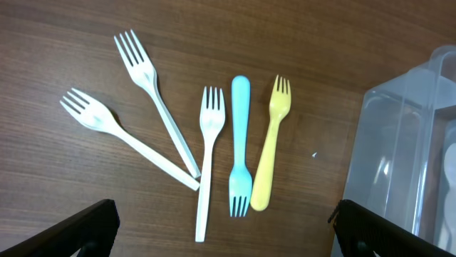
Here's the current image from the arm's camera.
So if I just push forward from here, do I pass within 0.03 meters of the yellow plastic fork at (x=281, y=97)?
no
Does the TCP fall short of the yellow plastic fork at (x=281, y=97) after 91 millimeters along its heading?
yes
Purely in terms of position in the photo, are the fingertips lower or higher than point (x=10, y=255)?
higher
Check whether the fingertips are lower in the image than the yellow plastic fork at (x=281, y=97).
yes
